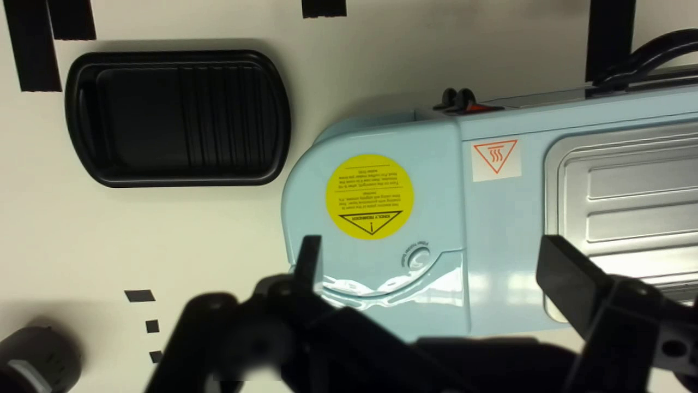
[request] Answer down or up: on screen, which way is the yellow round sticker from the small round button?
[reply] Up
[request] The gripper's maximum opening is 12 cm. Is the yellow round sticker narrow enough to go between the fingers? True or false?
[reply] True
